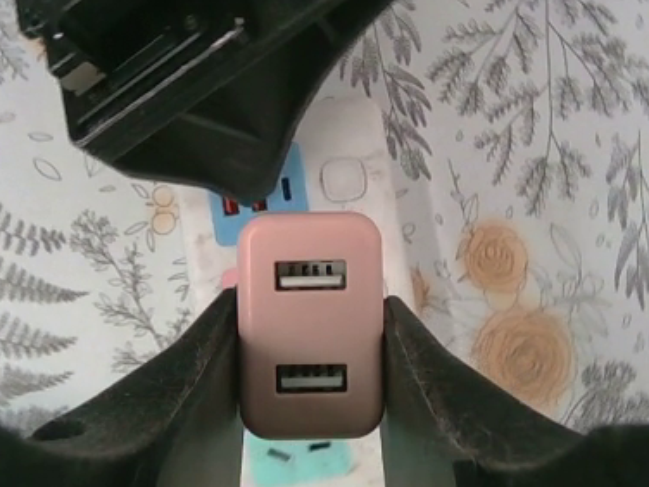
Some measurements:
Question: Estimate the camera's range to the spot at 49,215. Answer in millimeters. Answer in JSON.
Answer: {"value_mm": 263}

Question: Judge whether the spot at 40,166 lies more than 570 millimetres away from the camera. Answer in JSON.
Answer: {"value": false}

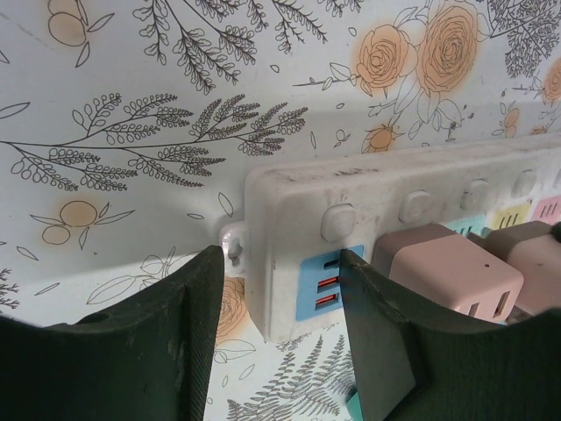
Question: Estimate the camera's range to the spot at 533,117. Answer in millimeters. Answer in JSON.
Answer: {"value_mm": 222}

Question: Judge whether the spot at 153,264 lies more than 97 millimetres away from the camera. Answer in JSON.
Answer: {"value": true}

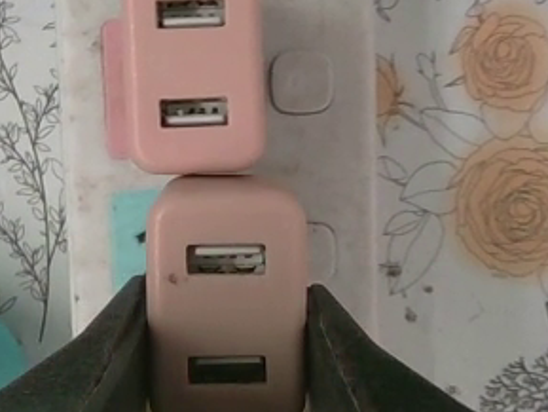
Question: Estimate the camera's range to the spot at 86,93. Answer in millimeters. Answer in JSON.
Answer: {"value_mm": 180}

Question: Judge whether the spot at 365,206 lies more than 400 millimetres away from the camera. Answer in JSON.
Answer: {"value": false}

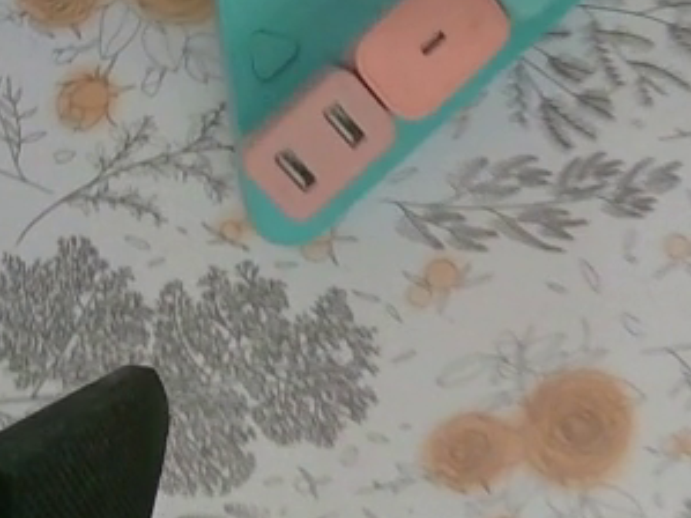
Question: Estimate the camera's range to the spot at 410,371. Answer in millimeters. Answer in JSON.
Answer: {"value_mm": 335}

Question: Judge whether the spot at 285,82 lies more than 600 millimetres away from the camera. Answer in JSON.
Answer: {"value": false}

